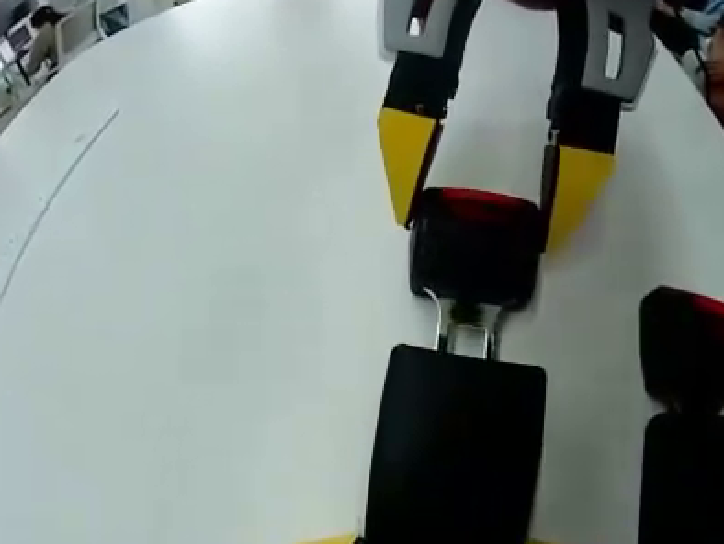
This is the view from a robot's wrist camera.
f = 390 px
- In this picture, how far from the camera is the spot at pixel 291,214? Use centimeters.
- About 19.3 cm
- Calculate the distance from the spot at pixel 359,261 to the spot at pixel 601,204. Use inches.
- About 5.2 in
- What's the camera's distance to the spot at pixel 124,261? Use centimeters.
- About 19.7 cm
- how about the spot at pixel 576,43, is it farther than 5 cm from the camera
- Yes
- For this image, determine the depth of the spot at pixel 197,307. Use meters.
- About 0.172 m
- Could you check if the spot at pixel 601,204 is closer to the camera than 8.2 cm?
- No
